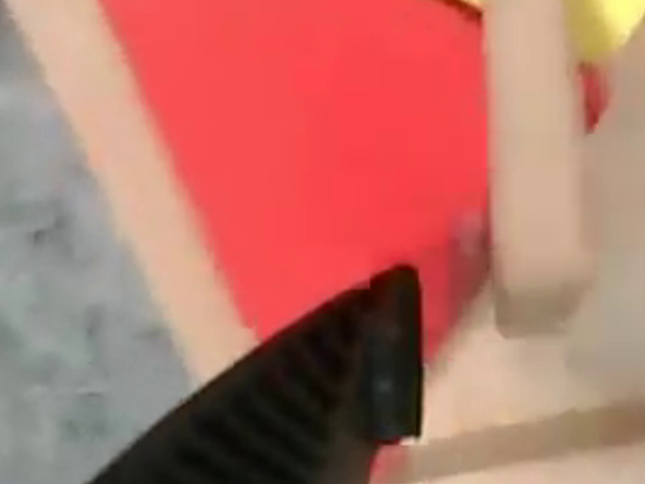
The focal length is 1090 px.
Operator: Find the depth of the red triangle @ (x=271, y=37). No need to be exact. Answer in a sentence.
Robot: I'd say 5 in.
Operator: Determine the distance from the surface at (x=475, y=1) to the red triangle @ (x=271, y=37). No need to be exact. Tell me briefly.
Robot: About 1 in, straight-line.
Operator: For this image, determine the depth of the surface at (x=132, y=468). No need to be exact. Answer in a sentence.
Robot: The camera is 4 in from the surface at (x=132, y=468).
Operator: From the camera, how far is the surface at (x=356, y=351)? No need to be exact. Answer in a sentence.
Robot: It's 4 in away.
Operator: I want to know how far the surface at (x=607, y=117) is from the camera. No need to be exact. Answer in a sentence.
Robot: It's roughly 5 in from the lens.
Operator: Now determine: the surface at (x=475, y=1) or the surface at (x=27, y=161), which is farther from the camera? Tell me briefly.
Robot: Probably the surface at (x=27, y=161).
